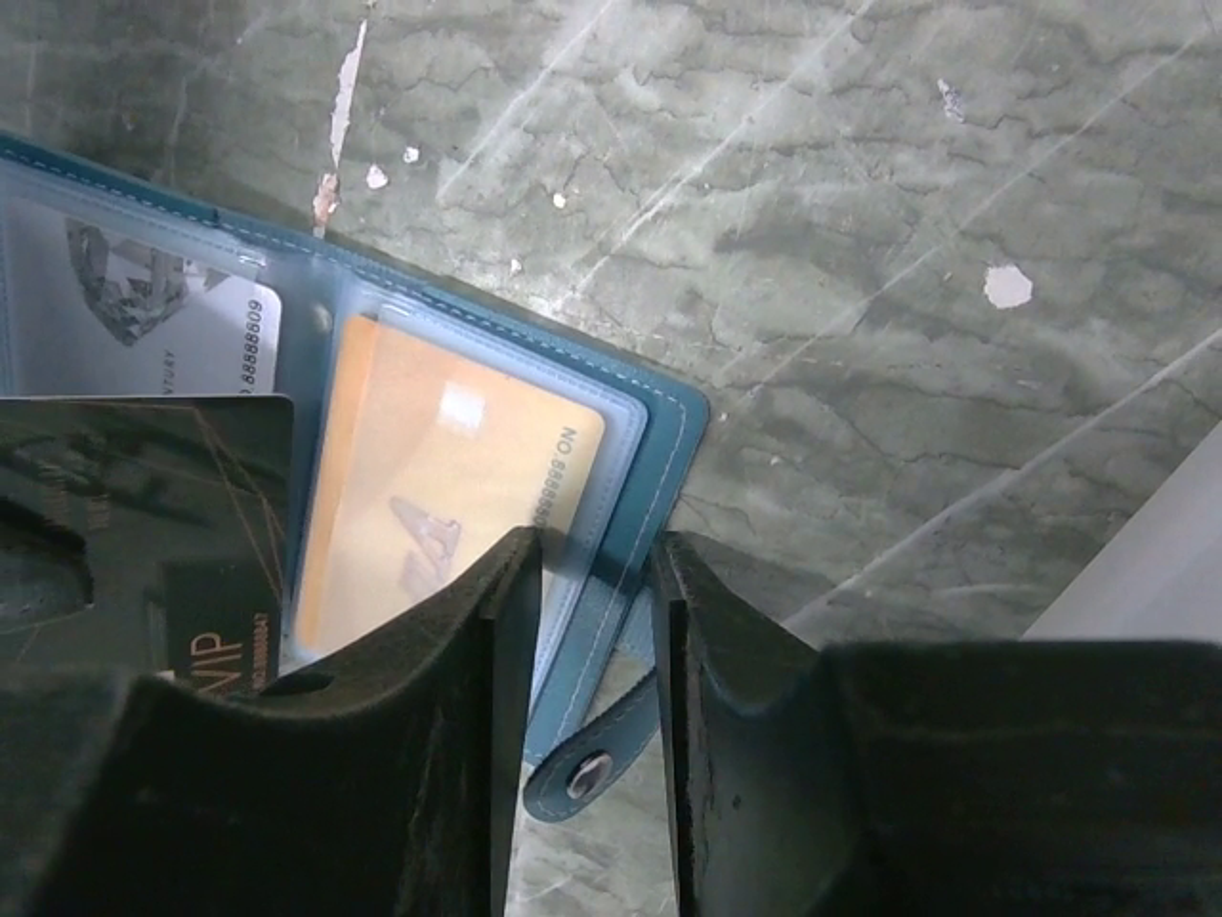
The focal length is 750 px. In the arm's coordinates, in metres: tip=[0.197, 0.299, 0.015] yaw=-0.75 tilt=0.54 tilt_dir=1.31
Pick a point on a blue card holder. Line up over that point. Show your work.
Blue card holder: at (325, 281)
Where the gripper would land: (609, 537)
Error right in the image ≈ -0.057 m
Error up in the image ≈ 0.048 m
Image right, in the arm's axes = (cos(yaw), sin(yaw)) = (cos(-0.75), sin(-0.75)) = (0.732, -0.682)
Image up, in the arm's axes = (-sin(yaw), cos(yaw)) = (0.682, 0.732)
Move = error right * image right + error up * image up = -0.057 * (0.732, -0.682) + 0.048 * (0.682, 0.732) = (-0.009, 0.074) m
Goal = tip + move = (0.197, 0.299) + (-0.009, 0.074) = (0.188, 0.373) m
Length of the move = sqrt((-0.009)^2 + 0.074^2) = 0.075 m
Lined up before moving (within 0.02 m)? 0.075 >= 0.02, so no
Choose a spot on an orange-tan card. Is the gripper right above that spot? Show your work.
Orange-tan card: at (447, 453)
Where the gripper would land: (609, 537)
Error right in the image ≈ -0.033 m
Error up in the image ≈ 0.015 m
Image right, in the arm's axes = (cos(yaw), sin(yaw)) = (cos(-0.75), sin(-0.75)) = (0.732, -0.682)
Image up, in the arm's axes = (-sin(yaw), cos(yaw)) = (0.682, 0.732)
Move = error right * image right + error up * image up = -0.033 * (0.732, -0.682) + 0.015 * (0.682, 0.732) = (-0.014, 0.033) m
Goal = tip + move = (0.197, 0.299) + (-0.014, 0.033) = (0.183, 0.332) m
Length of the move = sqrt((-0.014)^2 + 0.033^2) = 0.036 m
Lined up (within 0.02 m)? 0.036 >= 0.02, so no
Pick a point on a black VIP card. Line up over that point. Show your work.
Black VIP card: at (142, 505)
Where the gripper would land: (609, 537)
Error right in the image ≈ -0.086 m
Error up in the image ≈ 0.009 m
Image right, in the arm's axes = (cos(yaw), sin(yaw)) = (cos(-0.75), sin(-0.75)) = (0.732, -0.682)
Image up, in the arm's axes = (-sin(yaw), cos(yaw)) = (0.682, 0.732)
Move = error right * image right + error up * image up = -0.086 * (0.732, -0.682) + 0.009 * (0.682, 0.732) = (-0.057, 0.065) m
Goal = tip + move = (0.197, 0.299) + (-0.057, 0.065) = (0.140, 0.364) m
Length of the move = sqrt((-0.057)^2 + 0.065^2) = 0.086 m
Lined up before moving (within 0.02 m)? 0.086 >= 0.02, so no
